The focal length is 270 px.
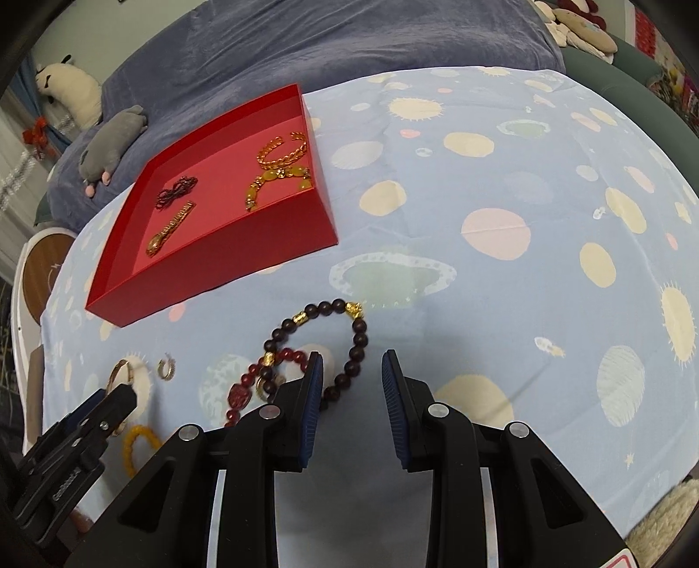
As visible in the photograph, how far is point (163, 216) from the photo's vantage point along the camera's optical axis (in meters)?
0.265

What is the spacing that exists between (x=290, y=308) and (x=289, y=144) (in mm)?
198

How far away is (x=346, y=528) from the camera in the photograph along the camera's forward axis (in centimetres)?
9.8

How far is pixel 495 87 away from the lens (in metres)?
0.254

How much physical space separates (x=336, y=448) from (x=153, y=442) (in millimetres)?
144

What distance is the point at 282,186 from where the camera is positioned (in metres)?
0.221

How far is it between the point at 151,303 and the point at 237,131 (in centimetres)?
24.6

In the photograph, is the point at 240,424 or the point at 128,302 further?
the point at 128,302

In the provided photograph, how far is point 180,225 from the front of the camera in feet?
0.798

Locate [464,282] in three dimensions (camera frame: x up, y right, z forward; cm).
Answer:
(0.7, 6.4, 14.4)

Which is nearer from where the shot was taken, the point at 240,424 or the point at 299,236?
the point at 240,424

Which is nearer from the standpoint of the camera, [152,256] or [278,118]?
[152,256]

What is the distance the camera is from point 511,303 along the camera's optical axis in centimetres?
13.2

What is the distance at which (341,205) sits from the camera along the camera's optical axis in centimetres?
19.3

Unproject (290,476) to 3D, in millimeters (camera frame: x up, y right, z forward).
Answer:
(-95, -32, 117)

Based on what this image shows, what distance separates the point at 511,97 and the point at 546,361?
331 mm

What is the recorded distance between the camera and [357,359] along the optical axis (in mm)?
136

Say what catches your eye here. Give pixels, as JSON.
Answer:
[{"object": "red bead bracelet", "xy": [245, 393]}, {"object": "dark bead bracelet", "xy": [332, 345]}]
